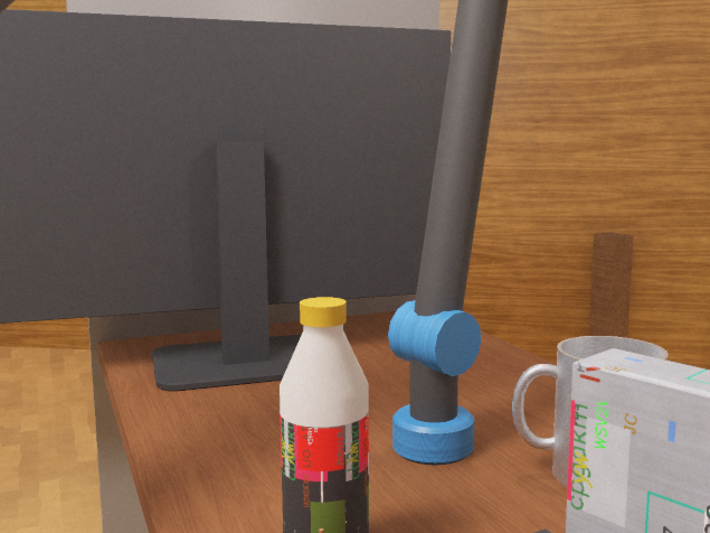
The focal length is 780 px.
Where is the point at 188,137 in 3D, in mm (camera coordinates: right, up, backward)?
(-197, 153, -933)

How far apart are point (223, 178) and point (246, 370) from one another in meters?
0.23

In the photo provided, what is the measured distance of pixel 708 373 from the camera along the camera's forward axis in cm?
34.6

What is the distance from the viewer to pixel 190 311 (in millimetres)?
1156

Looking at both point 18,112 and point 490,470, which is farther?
point 18,112

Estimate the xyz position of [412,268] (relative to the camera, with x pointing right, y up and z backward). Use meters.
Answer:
(0.077, -0.002, -1.041)

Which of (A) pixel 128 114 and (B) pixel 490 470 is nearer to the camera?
(B) pixel 490 470

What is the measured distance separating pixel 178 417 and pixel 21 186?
0.32 m

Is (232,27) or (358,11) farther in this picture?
(358,11)

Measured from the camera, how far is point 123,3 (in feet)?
3.47

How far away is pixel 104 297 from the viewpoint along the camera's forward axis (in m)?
0.94

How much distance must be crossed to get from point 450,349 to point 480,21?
0.28 meters

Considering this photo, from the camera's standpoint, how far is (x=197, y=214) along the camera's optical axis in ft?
3.12

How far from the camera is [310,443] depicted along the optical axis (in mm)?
494

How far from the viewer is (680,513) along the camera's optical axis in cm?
33.3

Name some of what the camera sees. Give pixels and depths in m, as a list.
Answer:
- bottle (324, 431): 0.491 m
- monitor (204, 171): 0.945 m

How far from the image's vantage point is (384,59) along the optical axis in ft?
3.23

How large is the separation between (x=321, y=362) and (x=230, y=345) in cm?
48.8
